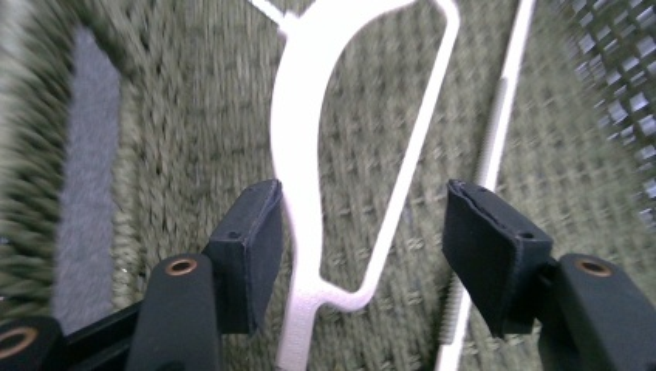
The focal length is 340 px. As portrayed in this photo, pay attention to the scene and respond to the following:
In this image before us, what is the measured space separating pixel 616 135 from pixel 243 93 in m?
0.226

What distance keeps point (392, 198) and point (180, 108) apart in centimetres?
11.8

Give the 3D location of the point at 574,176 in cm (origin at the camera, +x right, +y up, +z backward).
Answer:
(14.3, 0.5, -19.3)

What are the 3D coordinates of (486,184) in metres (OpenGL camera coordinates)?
(0.086, 0.000, -0.183)

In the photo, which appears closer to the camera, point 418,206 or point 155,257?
point 155,257

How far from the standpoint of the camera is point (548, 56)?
8.63 inches

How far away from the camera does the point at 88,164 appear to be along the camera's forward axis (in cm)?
9.2

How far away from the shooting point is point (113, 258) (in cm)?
9.5

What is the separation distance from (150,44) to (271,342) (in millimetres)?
139

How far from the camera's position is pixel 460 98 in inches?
7.97

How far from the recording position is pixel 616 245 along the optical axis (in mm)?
182

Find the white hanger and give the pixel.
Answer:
(310, 155)

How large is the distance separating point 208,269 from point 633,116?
249 mm

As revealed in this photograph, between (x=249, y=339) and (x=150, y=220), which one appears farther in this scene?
(x=249, y=339)

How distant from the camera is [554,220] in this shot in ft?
0.603

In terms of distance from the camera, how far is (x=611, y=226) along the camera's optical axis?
0.185 m

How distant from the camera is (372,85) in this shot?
20.0 cm

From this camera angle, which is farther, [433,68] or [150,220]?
[433,68]
